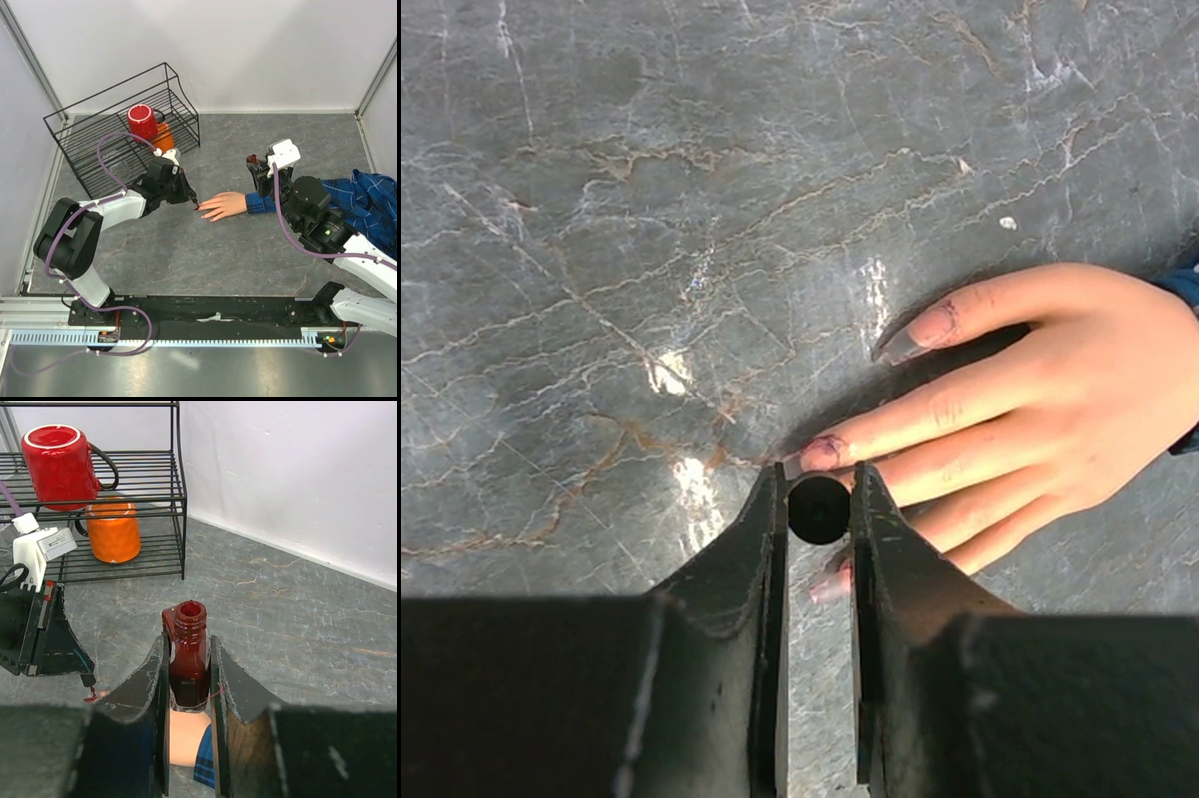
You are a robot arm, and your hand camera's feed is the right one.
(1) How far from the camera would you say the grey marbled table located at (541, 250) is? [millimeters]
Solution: Maybe 163 mm.
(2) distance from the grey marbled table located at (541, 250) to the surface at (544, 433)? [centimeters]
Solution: That's roughly 4.6 cm.
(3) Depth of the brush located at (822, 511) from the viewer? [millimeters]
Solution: Estimated at 161 mm.
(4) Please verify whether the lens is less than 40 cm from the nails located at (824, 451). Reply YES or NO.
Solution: YES.
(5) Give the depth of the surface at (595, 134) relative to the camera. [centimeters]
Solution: About 16.5 cm from the camera.
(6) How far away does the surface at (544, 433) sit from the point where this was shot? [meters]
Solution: Estimated at 0.169 m.
